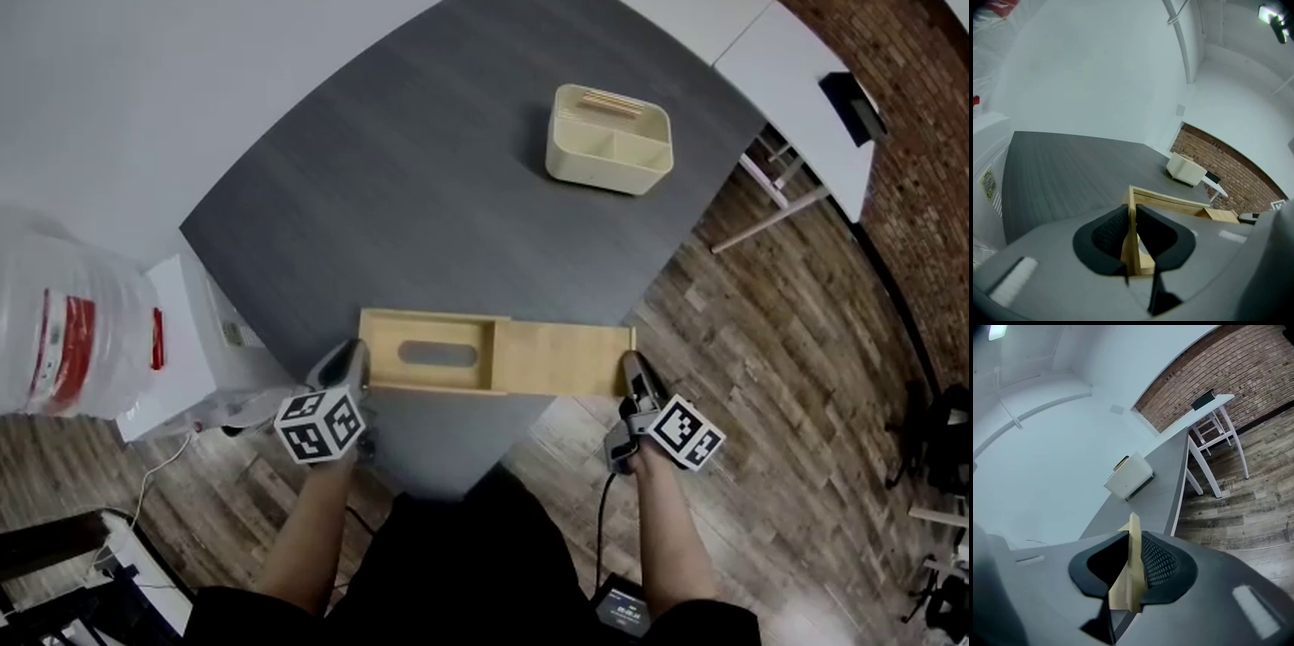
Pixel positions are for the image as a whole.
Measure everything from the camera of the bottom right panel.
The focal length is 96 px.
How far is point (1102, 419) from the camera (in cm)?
116.0
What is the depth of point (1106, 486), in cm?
39.5
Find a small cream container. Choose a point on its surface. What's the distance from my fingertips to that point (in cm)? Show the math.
Where the fingertips would meet: pixel (1132, 532), depth ≈ 10.7 cm
Small cream container: pixel (1128, 478), depth ≈ 37.8 cm
Ahead = object depth − fingertip depth = 37.8 − 10.7 = 27.1 cm
Right of the fingertips ≈ -3.3 cm
Down from the fingertips ≈ -9.0 cm
Total distance = √(ahead² + right² + down²) = √(27.1² + (-3.3)² + (-9.0)²) = 28.7 cm
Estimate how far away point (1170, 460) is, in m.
0.382
